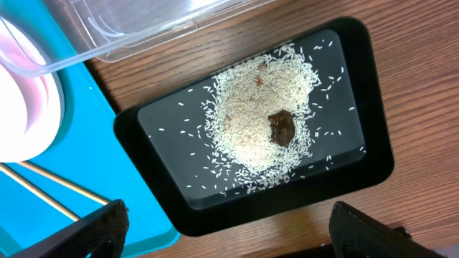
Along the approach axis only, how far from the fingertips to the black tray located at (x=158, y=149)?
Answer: 19.3 cm in the pointing direction.
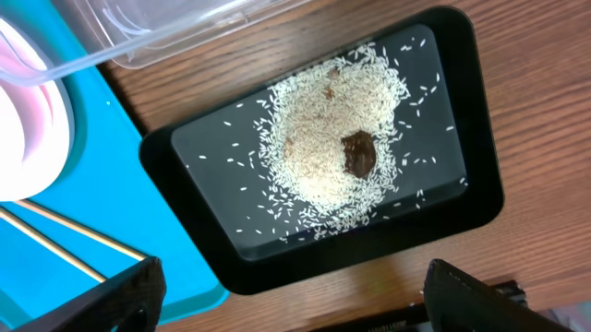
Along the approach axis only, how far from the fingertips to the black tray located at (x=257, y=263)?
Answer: 18.5 cm in the pointing direction.
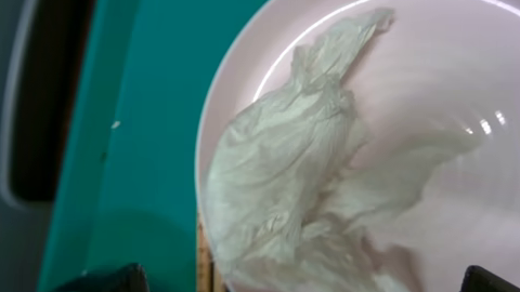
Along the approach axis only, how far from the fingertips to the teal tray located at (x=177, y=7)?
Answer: 14.9 cm in the pointing direction.
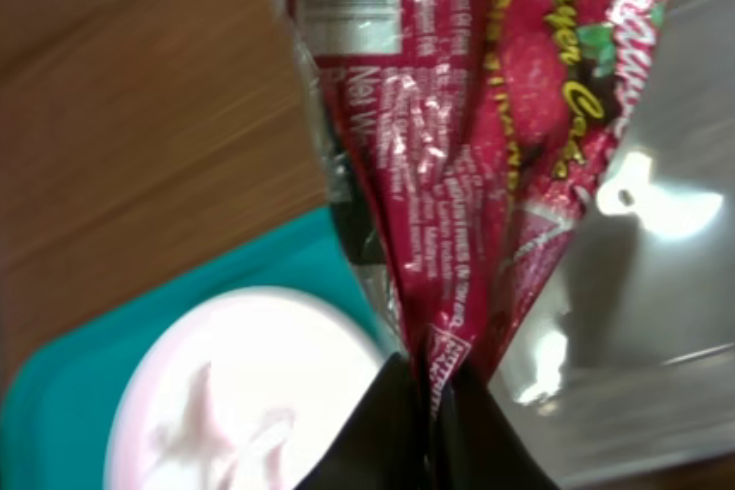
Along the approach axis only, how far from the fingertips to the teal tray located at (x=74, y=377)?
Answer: 20.8 cm in the pointing direction.
